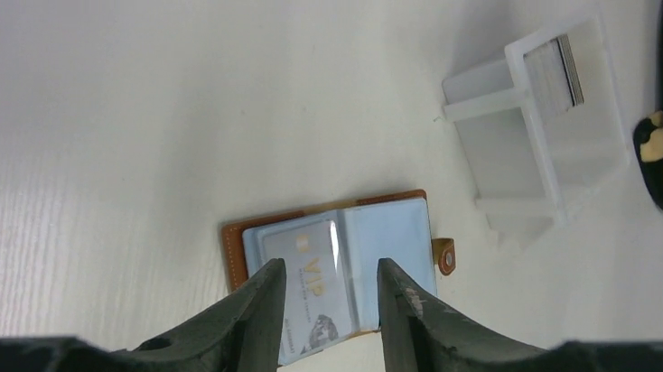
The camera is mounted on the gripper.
fingertip distance (the brown card holder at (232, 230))	11.3 cm
